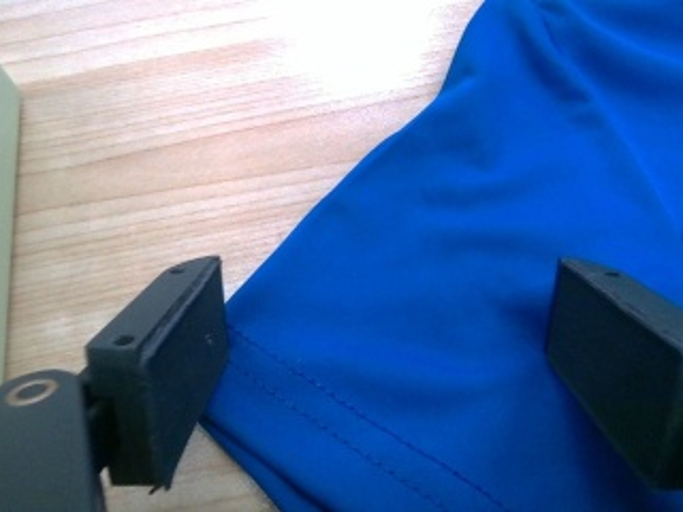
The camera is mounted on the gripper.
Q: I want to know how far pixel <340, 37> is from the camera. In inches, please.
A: 5.8 in
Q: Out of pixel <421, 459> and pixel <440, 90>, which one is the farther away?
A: pixel <440, 90>
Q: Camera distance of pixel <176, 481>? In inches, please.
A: 3.7 in
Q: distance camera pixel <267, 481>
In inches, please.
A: 3.7 in
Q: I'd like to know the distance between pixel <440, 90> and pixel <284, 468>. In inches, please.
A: 4.2 in
